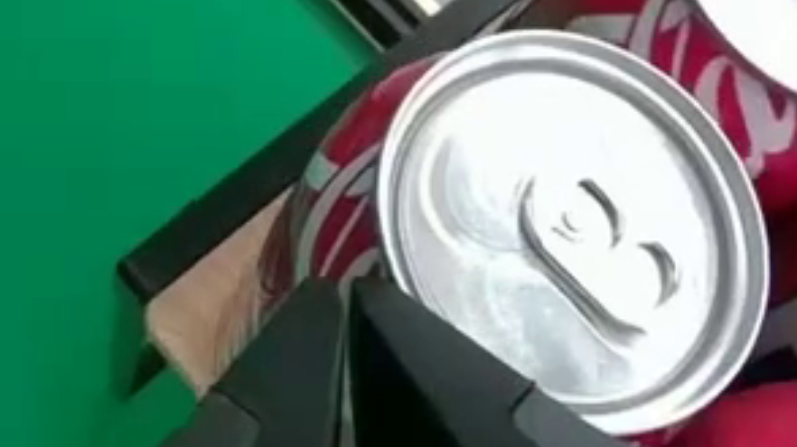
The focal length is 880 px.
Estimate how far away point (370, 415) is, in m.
0.090
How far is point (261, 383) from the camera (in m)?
0.075
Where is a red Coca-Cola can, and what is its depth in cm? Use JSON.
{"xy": [567, 234], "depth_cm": 11.2}
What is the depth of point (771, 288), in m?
0.154
